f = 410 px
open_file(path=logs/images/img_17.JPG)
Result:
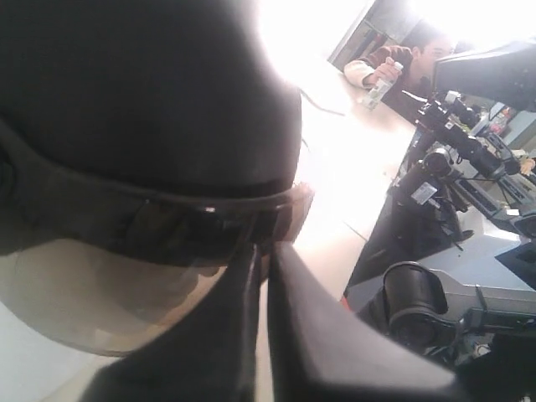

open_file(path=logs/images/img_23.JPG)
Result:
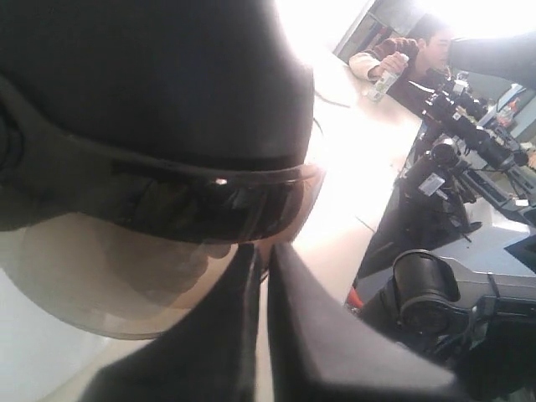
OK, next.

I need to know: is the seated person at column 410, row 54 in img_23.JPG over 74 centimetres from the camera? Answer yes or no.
Yes.
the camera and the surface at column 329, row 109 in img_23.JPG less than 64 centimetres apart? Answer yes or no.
No.
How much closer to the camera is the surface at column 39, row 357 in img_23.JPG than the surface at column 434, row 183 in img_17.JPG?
68.6 centimetres.
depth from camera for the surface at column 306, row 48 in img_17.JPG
179.2 centimetres.
